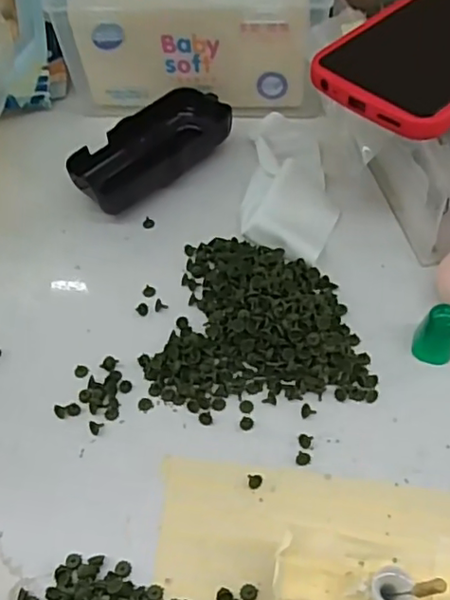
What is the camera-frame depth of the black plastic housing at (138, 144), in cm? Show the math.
Edge pixels: (84, 194), (220, 101)
Physical size across the view ≈ 10.8 cm
Apparent size = √((220 - 84)² + (194 - 101)²) = 165 px
Focal length ≈ 590 px
Depth = focal length × physical size / apparent size = 590 × 10.8 / 165 = 38.6 cm
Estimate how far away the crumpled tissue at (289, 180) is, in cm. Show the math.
Edge pixels: (287, 119), (287, 256)
Physical size across the view ≈ 8.6 cm
Apparent size = 256 - 119 = 137 px
Depth = focal length × physical size / apparent size = 590 × 8.6 / 137 = 37.0 cm
